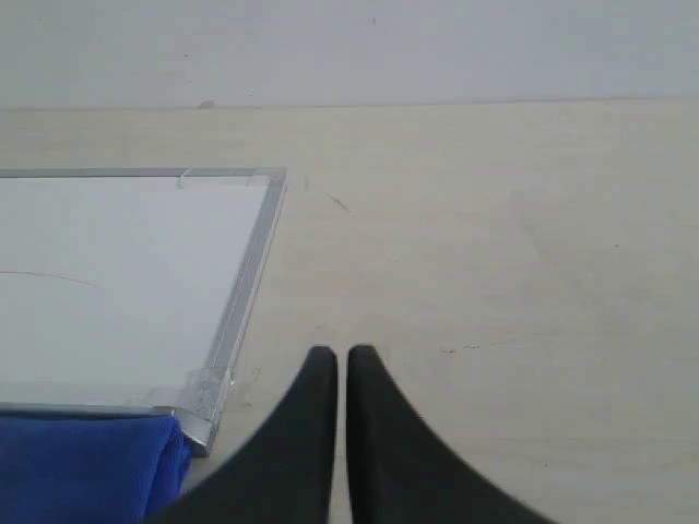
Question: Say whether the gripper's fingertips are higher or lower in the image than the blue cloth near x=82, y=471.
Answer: higher

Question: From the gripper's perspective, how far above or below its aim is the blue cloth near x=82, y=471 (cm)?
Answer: down by 11.0

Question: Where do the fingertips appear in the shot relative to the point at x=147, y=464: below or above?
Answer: above

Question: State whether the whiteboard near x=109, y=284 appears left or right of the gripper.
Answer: left

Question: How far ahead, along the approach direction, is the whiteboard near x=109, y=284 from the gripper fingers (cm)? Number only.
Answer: 27.8

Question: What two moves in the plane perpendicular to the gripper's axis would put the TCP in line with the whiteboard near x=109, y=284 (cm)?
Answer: left by 17.9, then down by 10.5

